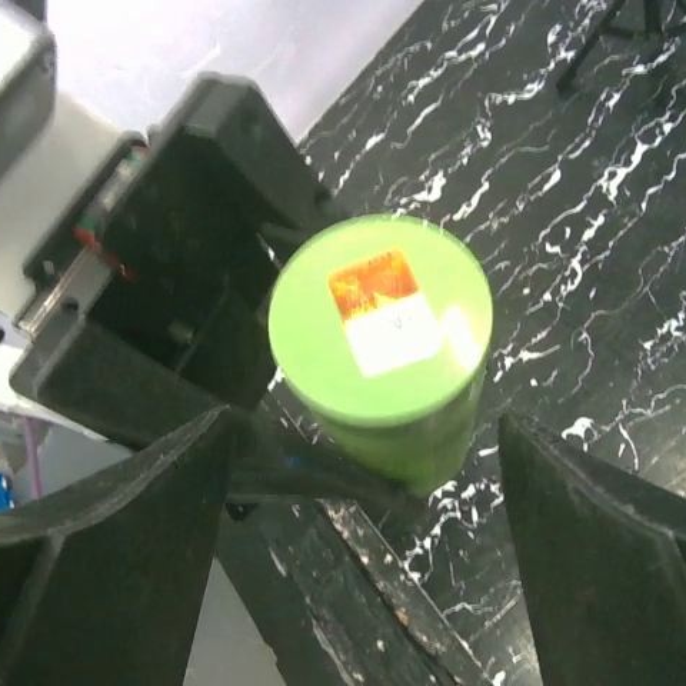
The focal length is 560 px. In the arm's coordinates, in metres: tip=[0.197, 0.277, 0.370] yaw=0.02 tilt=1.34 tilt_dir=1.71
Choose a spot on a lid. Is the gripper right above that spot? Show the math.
Lid: at (379, 336)
Where the gripper would land: (363, 423)
Error right in the picture ≈ 0.021 m
Error up in the picture ≈ 0.007 m
Picture right, in the arm's axes = (cos(yaw), sin(yaw)) = (cos(0.02), sin(0.02)) = (1.000, 0.020)
Picture up, in the arm's axes = (-sin(yaw), cos(yaw)) = (-0.020, 1.000)
Move = error right × picture right + error up × picture up = 0.021 × (1.000, 0.020) + 0.007 × (-0.020, 1.000) = (0.021, 0.007) m
Goal = tip + move = (0.197, 0.277) + (0.021, 0.007) = (0.218, 0.284) m
Length of the move = √(0.021² + 0.007²) = 0.022 m
Lined up (within 0.02 m)? 0.022 ≥ 0.02, so no
